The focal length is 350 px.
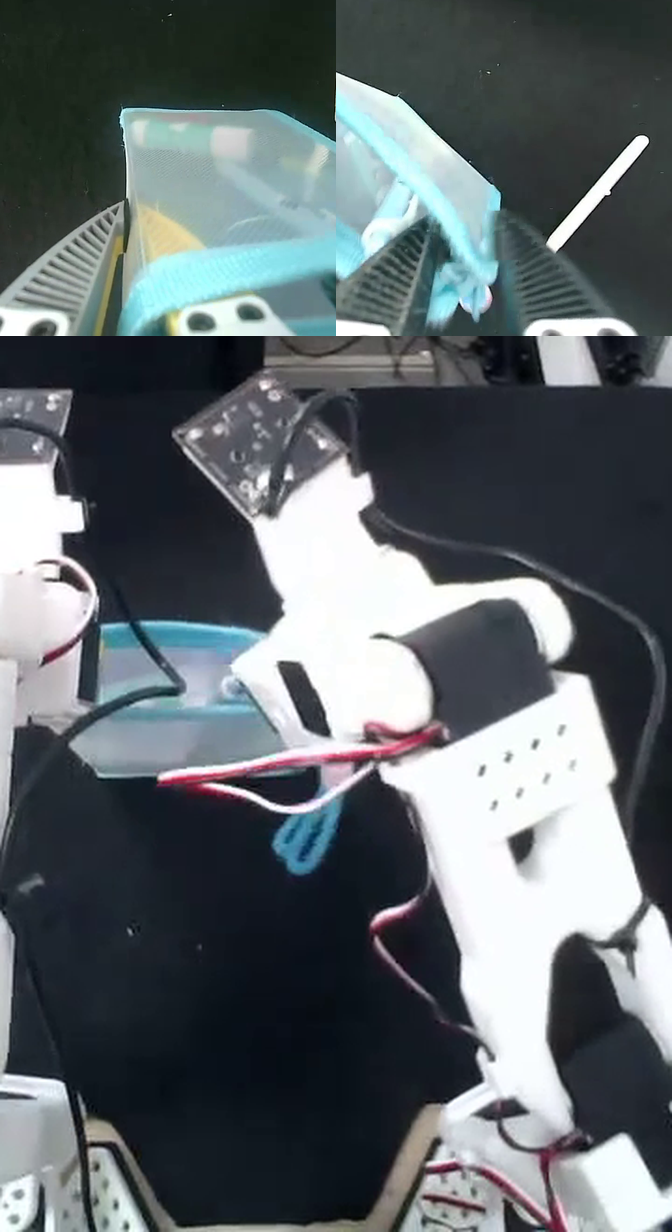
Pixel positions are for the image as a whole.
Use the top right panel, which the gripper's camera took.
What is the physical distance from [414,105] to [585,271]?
0.705 feet

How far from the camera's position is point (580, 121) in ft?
1.094

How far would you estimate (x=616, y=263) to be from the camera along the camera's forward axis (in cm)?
32.2

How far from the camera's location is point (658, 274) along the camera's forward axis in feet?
1.070

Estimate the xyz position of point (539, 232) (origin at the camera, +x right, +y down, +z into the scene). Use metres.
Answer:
(0.032, 0.057, 0.316)

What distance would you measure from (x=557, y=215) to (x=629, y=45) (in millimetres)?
180

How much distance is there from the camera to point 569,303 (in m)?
0.090

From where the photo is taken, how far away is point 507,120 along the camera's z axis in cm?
32.4

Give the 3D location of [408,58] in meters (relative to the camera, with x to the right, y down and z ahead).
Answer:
(-0.089, -0.101, 0.318)

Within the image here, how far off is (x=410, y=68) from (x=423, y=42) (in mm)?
29

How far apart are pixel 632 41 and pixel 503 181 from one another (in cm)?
18.7

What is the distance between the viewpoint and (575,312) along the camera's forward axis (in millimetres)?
88

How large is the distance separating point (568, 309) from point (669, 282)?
0.922 ft

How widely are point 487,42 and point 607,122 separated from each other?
0.447 ft

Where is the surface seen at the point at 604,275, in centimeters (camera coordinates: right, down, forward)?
(8.9, 9.6, 32.0)

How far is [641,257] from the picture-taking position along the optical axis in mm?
326

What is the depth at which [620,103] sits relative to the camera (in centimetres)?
34.1

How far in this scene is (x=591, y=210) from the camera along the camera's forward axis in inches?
12.72
